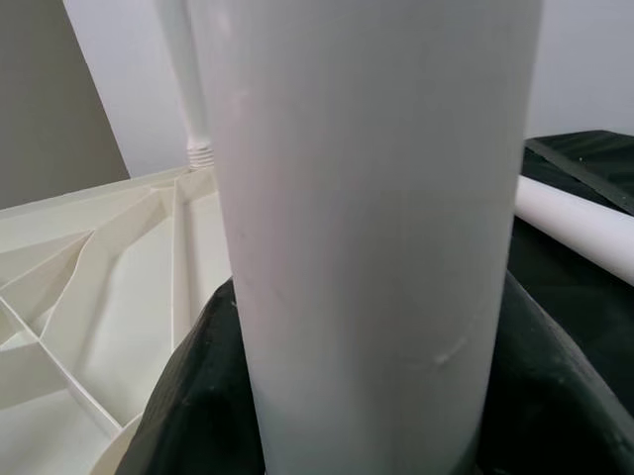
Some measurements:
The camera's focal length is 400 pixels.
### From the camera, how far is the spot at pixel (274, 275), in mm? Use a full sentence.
Measured from the camera, the spot at pixel (274, 275) is 54 mm away.

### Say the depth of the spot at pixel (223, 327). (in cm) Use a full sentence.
The distance from the camera to the spot at pixel (223, 327) is 6.3 cm.

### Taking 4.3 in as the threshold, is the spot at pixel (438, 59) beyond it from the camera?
Nope

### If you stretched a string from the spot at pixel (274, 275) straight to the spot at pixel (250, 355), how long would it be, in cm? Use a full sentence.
Taking depth into account, the spot at pixel (274, 275) and the spot at pixel (250, 355) are 1.4 cm apart.

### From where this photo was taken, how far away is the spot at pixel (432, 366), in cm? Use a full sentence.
From where the picture was taken, the spot at pixel (432, 366) is about 5.4 cm away.

